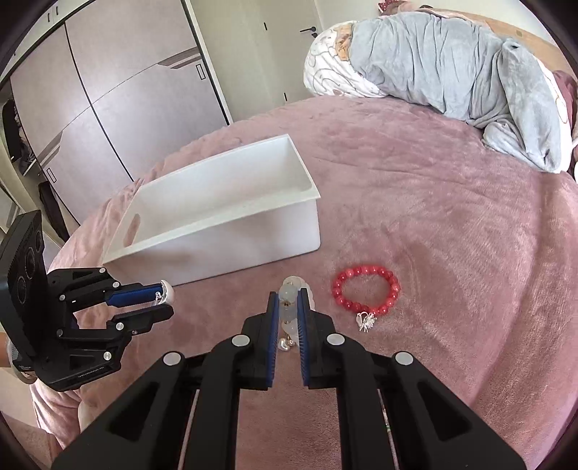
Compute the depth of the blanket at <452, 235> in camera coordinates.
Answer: 227 mm.
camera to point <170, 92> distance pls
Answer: 1203 mm.
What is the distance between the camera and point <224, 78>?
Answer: 1760 mm.
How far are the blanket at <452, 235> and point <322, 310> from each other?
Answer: 190 mm.
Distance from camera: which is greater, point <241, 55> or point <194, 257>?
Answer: Point <241, 55>.
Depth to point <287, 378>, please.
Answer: 174 mm.
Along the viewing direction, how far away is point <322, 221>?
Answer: 313 mm.
